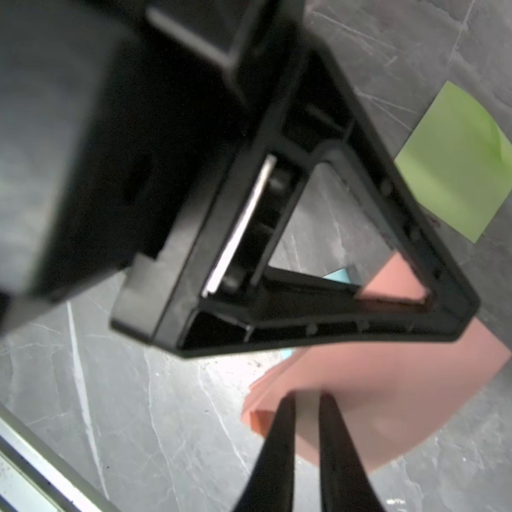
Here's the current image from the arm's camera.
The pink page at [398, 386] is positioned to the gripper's right.
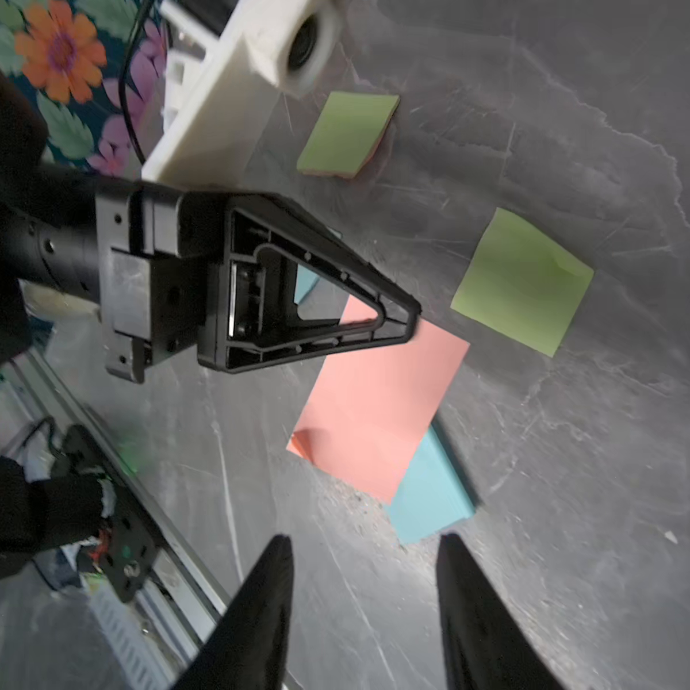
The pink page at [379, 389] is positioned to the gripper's right.
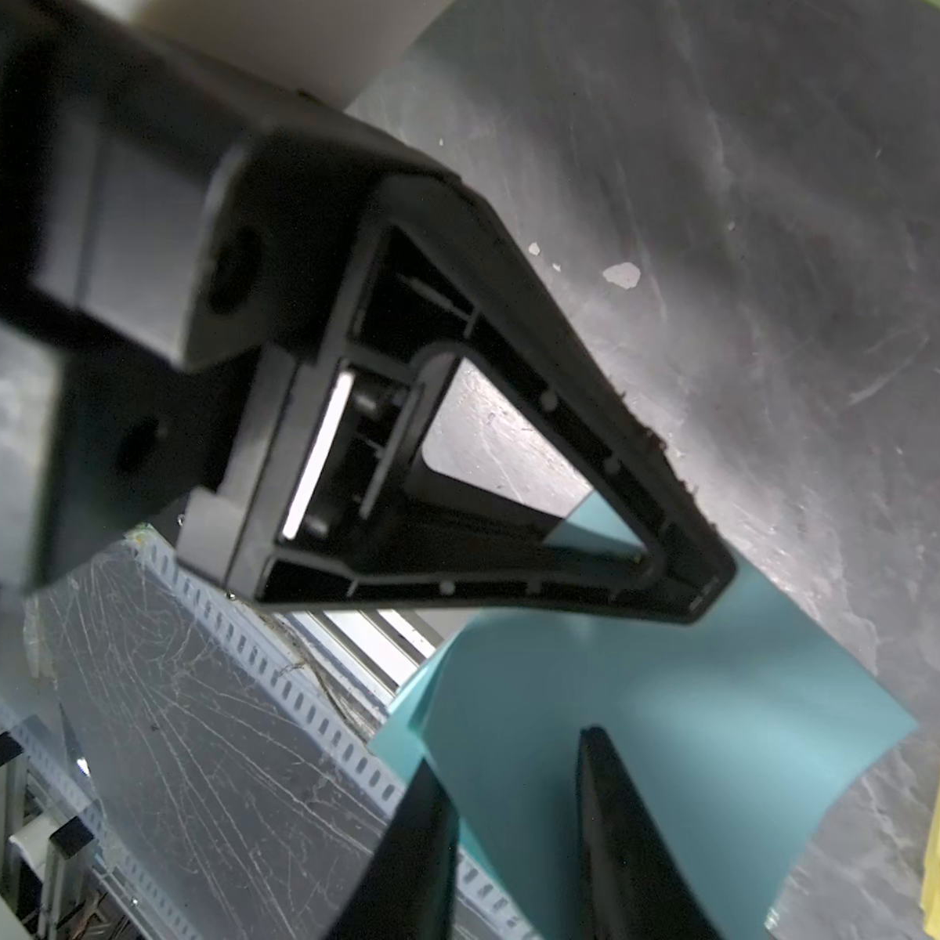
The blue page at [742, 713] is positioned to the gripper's right.
